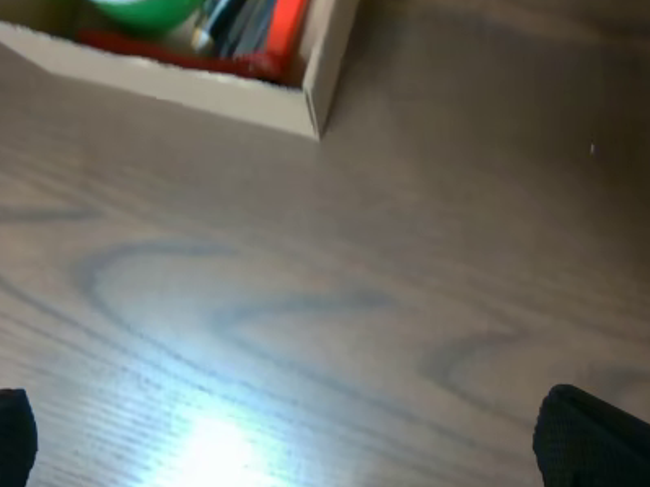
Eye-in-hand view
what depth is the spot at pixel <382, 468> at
32.9 cm.
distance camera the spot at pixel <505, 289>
33.0 cm.
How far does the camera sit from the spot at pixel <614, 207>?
32.9 cm.
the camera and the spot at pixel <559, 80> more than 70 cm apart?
No.
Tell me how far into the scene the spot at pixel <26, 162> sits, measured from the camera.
34.1 cm.
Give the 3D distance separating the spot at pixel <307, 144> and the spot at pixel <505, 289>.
15.1 cm.
